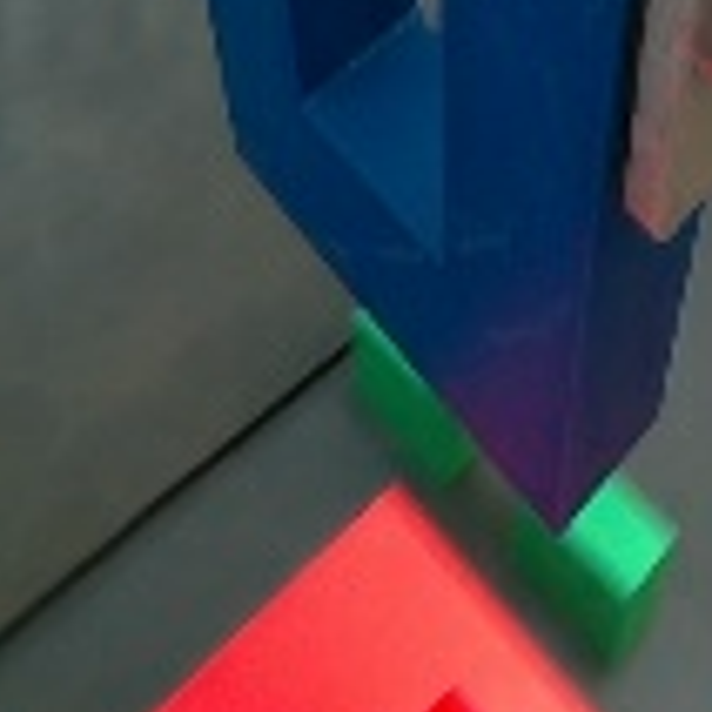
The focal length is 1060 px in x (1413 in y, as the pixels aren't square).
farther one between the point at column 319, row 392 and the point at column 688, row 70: the point at column 319, row 392
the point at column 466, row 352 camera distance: 187 mm
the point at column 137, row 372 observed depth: 474 mm
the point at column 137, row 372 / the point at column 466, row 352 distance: 308 mm
